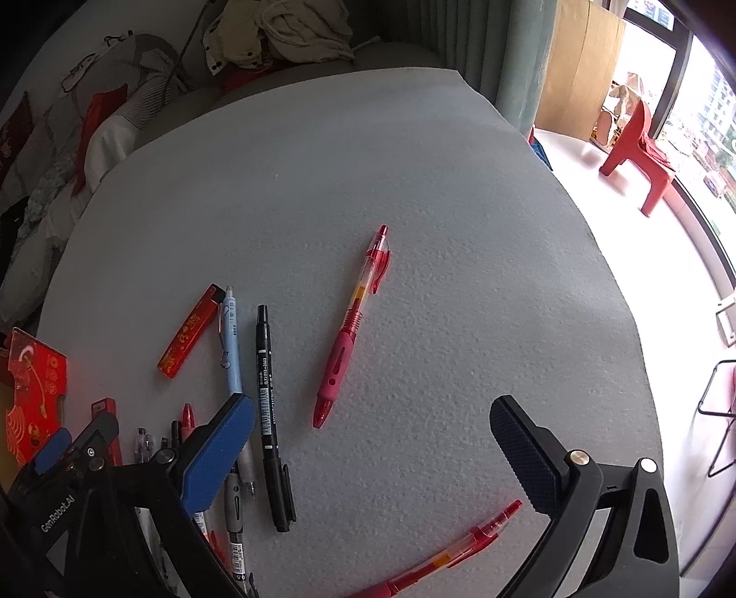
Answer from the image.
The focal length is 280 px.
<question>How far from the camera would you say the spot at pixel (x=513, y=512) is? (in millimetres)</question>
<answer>116</answer>
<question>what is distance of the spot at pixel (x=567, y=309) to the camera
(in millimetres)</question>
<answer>166</answer>
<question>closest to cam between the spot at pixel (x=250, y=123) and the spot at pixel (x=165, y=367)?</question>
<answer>spot at pixel (x=165, y=367)</answer>
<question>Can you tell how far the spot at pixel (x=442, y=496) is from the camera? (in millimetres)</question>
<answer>126</answer>
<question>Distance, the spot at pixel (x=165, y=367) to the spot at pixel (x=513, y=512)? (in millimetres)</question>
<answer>245</answer>
